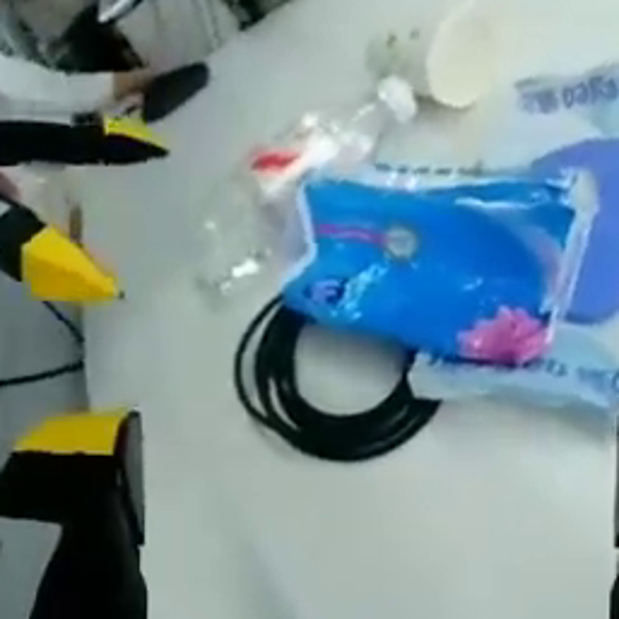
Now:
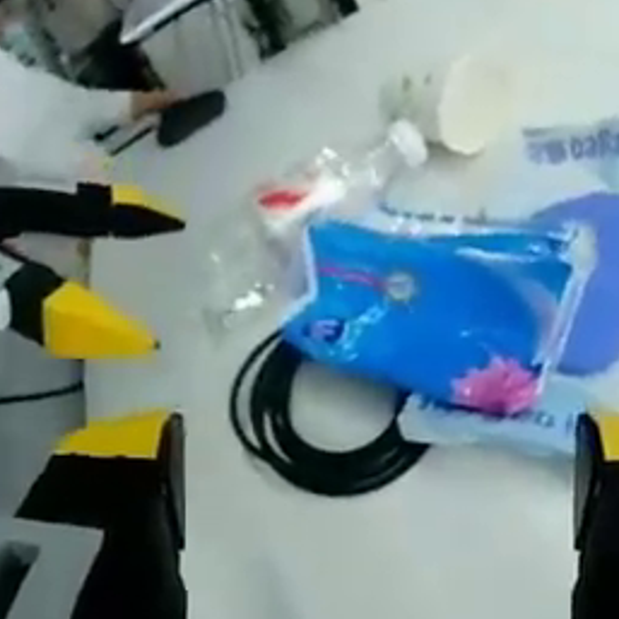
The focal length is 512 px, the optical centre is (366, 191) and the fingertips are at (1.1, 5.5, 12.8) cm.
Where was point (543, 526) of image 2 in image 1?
[556, 480]
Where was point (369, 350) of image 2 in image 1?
[373, 309]
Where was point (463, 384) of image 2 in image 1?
[472, 336]
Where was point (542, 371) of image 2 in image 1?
[550, 319]
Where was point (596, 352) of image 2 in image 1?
[602, 299]
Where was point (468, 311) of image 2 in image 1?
[471, 263]
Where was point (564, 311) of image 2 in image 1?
[569, 258]
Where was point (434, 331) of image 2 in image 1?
[438, 285]
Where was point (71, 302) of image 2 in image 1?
[49, 249]
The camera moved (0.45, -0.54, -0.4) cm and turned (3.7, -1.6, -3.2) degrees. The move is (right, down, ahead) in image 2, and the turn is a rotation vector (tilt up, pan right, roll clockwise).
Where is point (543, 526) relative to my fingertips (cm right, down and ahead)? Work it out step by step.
In image 1: (556, 480)
Lens distortion: too large to triangulate
Estimated depth ≈ 16.1 cm
Right of the camera ≈ 7.0 cm
Down from the camera ≈ 13.2 cm
Offset = (right, down, depth) - fingertips = (7.0, 13.2, 16.1) - (1.1, 5.5, 12.8) = (5.9, 7.7, 3.3) cm
If I closed now, would that point be between the fingertips? no
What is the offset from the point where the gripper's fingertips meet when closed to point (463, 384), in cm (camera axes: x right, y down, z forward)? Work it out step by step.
In image 1: (472, 336)
Lens distortion: too large to triangulate
Estimated depth ≈ 19.6 cm
Right of the camera ≈ 4.0 cm
Down from the camera ≈ 7.9 cm
Offset = (right, down, depth) - fingertips = (4.0, 7.9, 19.6) - (1.1, 5.5, 12.8) = (2.9, 2.4, 6.8) cm
If I closed now, would that point be between the fingertips? no
